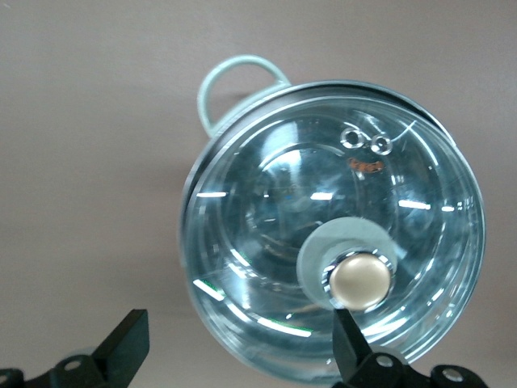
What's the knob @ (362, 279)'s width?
37 mm
